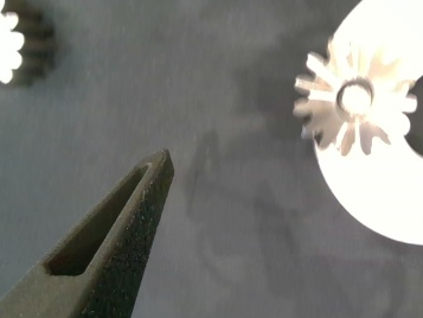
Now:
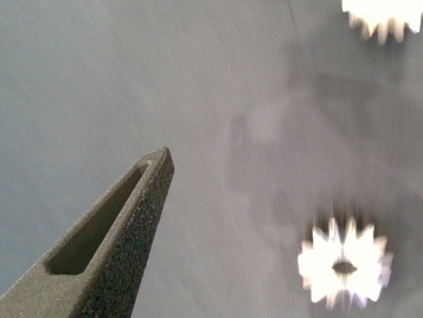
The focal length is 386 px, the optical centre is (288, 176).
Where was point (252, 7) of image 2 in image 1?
out of view
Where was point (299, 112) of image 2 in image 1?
out of view
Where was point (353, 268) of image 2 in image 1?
out of view
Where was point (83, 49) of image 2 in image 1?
out of view
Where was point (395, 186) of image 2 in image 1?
hidden
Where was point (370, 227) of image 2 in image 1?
hidden
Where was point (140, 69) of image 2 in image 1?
out of view
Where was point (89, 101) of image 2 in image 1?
out of view
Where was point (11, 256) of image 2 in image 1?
out of view
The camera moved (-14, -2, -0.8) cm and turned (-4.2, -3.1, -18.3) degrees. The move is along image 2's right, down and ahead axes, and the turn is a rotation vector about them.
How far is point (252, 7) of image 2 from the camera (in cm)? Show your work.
Same point in image 1: out of view, so can't triangulate
Estimated depth ~ 19.6 cm
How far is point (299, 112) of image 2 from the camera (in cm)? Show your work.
Same point in image 1: out of view, so can't triangulate
Estimated depth ~ 21.1 cm
